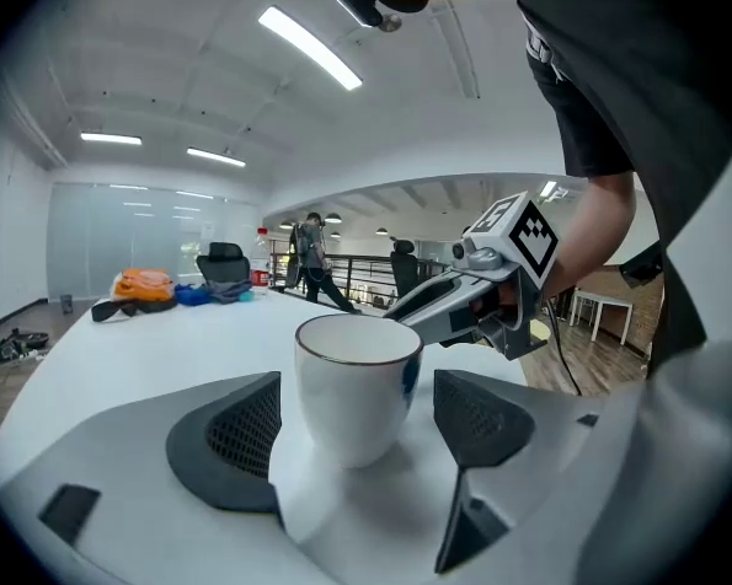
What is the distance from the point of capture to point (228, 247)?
4.771ft

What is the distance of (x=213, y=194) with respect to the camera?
11.520ft

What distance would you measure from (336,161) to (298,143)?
1.469m

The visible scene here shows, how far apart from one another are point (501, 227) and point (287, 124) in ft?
15.452

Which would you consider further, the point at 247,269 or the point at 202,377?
the point at 247,269

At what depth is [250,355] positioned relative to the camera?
244 millimetres

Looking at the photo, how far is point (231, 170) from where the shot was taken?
3.703 m

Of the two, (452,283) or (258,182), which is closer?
(452,283)

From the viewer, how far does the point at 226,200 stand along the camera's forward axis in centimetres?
383.1

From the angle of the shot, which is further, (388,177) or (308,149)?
(308,149)

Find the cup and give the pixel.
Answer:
(356, 381)

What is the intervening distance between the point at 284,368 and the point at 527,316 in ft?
0.940

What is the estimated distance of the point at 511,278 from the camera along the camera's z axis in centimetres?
14.6

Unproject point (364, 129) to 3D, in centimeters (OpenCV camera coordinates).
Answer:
(-1.0, -295.2, 268.0)

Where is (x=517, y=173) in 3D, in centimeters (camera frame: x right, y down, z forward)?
(187.1, -143.3, 165.6)

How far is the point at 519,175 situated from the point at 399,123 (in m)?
2.005

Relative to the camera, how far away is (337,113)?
2618 millimetres

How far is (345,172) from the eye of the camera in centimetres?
305.1
